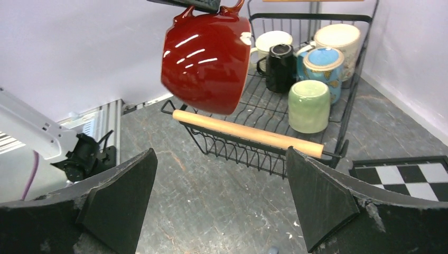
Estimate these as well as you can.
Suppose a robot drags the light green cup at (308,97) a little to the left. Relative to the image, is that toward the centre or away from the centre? toward the centre
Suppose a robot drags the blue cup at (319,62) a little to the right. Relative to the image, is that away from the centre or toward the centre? away from the centre
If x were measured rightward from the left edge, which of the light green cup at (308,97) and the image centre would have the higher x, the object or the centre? the object
